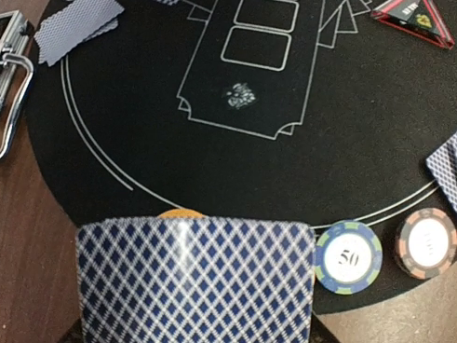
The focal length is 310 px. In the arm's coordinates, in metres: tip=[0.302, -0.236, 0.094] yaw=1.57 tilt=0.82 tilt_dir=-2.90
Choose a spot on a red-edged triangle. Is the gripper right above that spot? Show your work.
Red-edged triangle: at (411, 11)
Going straight down, the gripper lands at: (198, 311)
Gap right in the image ≈ 0.153 m
Gap up in the image ≈ 0.185 m
Image right, in the arm's axes = (cos(yaw), sin(yaw)) = (cos(1.57), sin(1.57)) = (0.001, 1.000)
Image up, in the arm's axes = (-sin(yaw), cos(yaw)) = (-1.000, 0.001)
Move = gap right · image right + gap up · image up = 0.153 · (0.001, 1.000) + 0.185 · (-1.000, 0.001) = (-0.185, 0.153) m
New position = tip + move = (0.302, -0.236) + (-0.185, 0.153) = (0.117, -0.083) m
Length of the move = √((-0.185)² + 0.153²) = 0.240 m
Lined up (within 0.02 m)? 0.240 ≥ 0.02, so no
